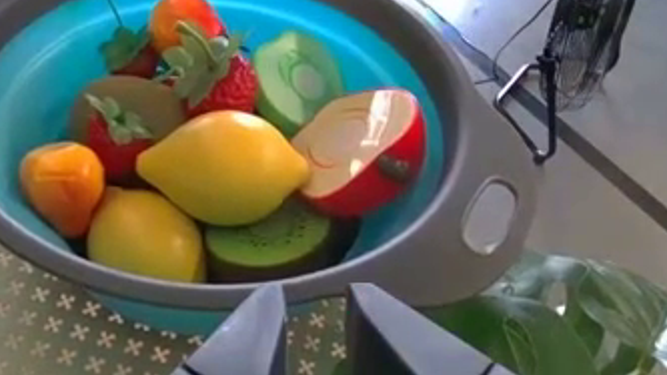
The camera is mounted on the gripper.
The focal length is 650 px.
The camera is separated from the spot at (415, 323) by 3 inches.
Between the spot at (479, 289) and the spot at (77, 301), the object deeper in the scene is the spot at (77, 301).
From the camera's viewpoint, the farther of the spot at (581, 293) and the spot at (587, 101) is the spot at (587, 101).
The Euclidean distance from the spot at (587, 101) to the spot at (479, 289) measures 82 inches.
The depth at the spot at (153, 187) is 10 inches.
The spot at (13, 357) has a depth from the camera of 9 inches.
Going straight from the spot at (153, 187) to the spot at (581, 293) covers 6 inches.
The estimated distance from the spot at (77, 301) to the spot at (415, 323) is 8 inches.
